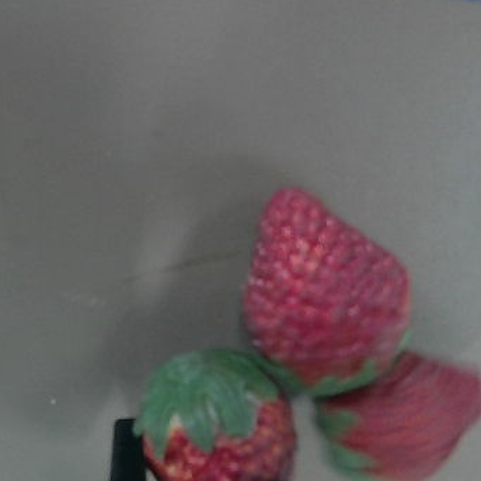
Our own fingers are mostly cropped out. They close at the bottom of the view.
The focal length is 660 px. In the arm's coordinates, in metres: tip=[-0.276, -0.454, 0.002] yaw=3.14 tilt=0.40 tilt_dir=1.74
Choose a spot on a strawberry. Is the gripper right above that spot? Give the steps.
Strawberry: at (215, 419)
Where the gripper would land: (190, 436)
Offset right in the picture: about 0.001 m
Offset up in the picture: about 0.034 m
Picture right, in the arm's axes = (cos(yaw), sin(yaw)) = (cos(3.14), sin(3.14)) = (-1.000, 0.002)
Picture up, in the arm's axes = (-sin(yaw), cos(yaw)) = (-0.002, -1.000)
Move = offset right * picture right + offset up * picture up = 0.001 * (-1.000, 0.002) + 0.034 * (-0.002, -1.000) = (-0.001, -0.034) m
New position = tip + move = (-0.276, -0.454) + (-0.001, -0.034) = (-0.277, -0.488) m
Length of the move = sqrt((-0.001)^2 + (-0.034)^2) = 0.034 m
Lined up (within 0.02 m)? 0.034 >= 0.02, so no
